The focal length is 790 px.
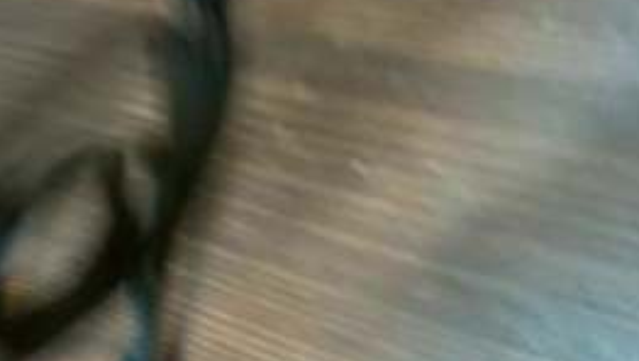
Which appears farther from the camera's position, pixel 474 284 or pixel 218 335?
pixel 218 335

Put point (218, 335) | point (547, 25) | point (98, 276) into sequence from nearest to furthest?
1. point (547, 25)
2. point (218, 335)
3. point (98, 276)

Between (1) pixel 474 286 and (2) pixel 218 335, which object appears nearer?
(1) pixel 474 286

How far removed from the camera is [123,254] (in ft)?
0.706

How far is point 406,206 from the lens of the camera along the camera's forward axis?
0.535 ft

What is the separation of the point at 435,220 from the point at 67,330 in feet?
0.432

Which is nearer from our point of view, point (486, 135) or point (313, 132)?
point (486, 135)

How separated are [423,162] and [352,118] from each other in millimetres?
18

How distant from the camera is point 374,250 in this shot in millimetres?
170

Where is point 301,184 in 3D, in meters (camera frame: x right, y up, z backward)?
(-0.004, -0.001, -0.177)

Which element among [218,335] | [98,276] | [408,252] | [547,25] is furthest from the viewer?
[98,276]

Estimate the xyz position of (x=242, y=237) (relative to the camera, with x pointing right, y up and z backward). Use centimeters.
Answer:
(-1.8, -1.4, -19.0)

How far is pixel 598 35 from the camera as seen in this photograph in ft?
0.443

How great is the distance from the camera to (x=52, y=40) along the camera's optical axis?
0.210 meters

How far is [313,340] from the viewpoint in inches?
7.30

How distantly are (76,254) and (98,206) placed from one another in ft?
0.066

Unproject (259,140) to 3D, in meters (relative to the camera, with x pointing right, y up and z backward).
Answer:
(-0.013, 0.009, -0.180)

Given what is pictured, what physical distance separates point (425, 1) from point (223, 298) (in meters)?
0.091

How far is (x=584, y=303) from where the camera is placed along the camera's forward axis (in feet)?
0.481

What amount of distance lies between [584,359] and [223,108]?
0.095 meters

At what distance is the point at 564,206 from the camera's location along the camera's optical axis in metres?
0.145

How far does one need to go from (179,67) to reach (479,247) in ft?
0.269

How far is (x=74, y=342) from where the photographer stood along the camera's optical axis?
237mm
